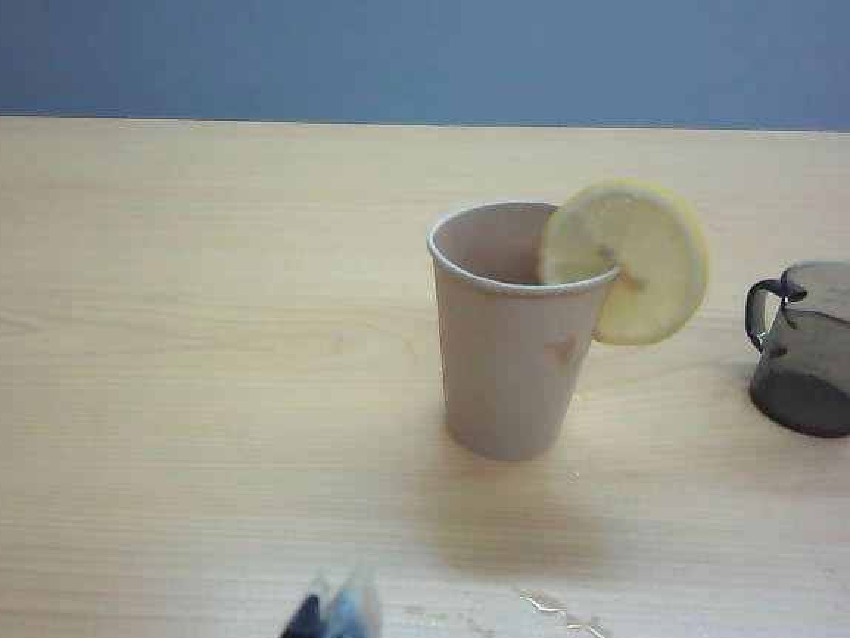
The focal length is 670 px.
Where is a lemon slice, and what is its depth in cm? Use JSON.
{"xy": [631, 260], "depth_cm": 23.6}
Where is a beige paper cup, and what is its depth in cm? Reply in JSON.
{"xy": [511, 346], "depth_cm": 24.8}
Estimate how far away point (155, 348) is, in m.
0.360
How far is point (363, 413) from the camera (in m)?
0.317
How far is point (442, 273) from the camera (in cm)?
24.7
